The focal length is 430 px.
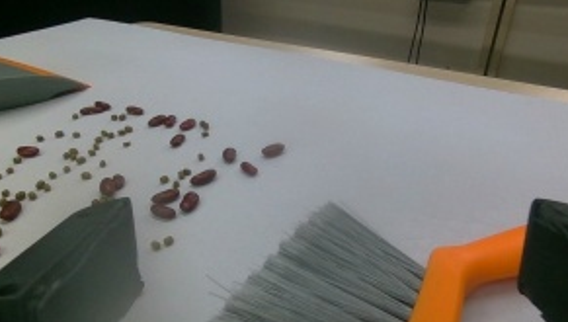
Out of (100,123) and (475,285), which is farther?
(100,123)

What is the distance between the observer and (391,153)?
284 millimetres

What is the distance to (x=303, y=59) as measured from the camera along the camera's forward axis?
0.47m

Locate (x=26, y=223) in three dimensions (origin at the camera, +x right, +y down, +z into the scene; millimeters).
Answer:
(-134, 33, 219)

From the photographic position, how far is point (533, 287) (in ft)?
0.26

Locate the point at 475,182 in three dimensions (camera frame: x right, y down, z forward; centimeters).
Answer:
(11.4, 1.3, 25.1)

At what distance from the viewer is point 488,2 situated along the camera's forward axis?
129.8cm

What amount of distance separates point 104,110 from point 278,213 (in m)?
0.20

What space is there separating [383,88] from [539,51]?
1159 millimetres

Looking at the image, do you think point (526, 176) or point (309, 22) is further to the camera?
point (309, 22)

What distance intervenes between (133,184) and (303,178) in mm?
101

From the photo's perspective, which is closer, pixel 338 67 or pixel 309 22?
pixel 338 67

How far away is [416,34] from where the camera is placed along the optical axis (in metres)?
1.43

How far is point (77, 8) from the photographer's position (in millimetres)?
1014

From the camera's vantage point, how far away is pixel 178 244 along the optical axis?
0.668 ft

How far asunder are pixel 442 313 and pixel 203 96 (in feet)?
0.93

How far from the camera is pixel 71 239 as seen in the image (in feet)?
0.23
